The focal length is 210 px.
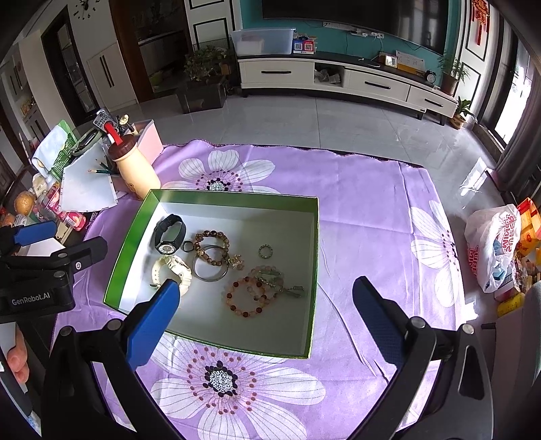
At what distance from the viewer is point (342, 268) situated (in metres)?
0.297

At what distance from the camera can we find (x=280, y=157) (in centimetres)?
44.3

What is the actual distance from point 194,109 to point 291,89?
0.842 m

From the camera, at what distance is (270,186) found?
39.7 cm

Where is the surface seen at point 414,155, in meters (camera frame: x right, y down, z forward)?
(1.011, -0.443, 1.128)

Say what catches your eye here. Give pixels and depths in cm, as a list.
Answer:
- glossy floor (338, 125): 129.5 cm

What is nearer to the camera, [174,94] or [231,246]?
[231,246]

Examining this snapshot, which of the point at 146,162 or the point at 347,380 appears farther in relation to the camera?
the point at 146,162

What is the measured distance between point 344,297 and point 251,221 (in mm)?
192

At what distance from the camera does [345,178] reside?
0.401 meters

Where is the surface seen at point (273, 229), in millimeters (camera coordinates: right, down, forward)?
(9, 16, 339)

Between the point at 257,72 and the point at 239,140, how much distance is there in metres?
0.708

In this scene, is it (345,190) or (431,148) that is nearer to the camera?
(345,190)

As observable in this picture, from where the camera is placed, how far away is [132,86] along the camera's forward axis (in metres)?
1.722

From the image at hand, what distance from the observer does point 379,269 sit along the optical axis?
0.289 meters

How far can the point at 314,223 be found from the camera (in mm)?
283

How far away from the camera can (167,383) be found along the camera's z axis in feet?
0.675

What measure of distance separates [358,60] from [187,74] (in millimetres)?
1498
